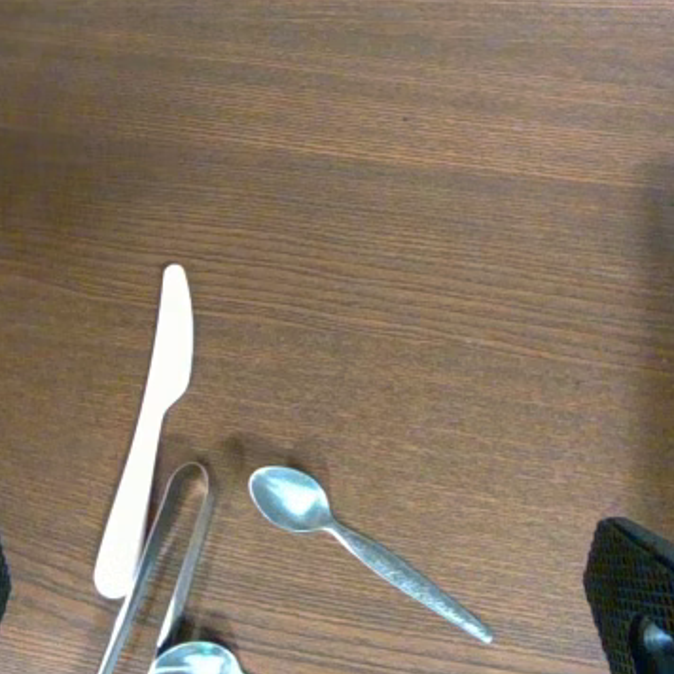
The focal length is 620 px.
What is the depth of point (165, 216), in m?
0.368
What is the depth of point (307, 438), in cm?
32.0
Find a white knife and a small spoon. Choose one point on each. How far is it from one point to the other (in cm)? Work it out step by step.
White knife: pixel (167, 385), depth ≈ 33.5 cm
Small spoon: pixel (284, 489), depth ≈ 30.7 cm
Gap across the image ≈ 8.2 cm
Depth gap = 33.5 - 30.7 = 2.8 cm
Distance = sqrt(gap across the image^2 + depth gap^2) = sqrt(8.2^2 + 2.8^2) = 8.7 cm
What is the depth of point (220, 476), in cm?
32.0
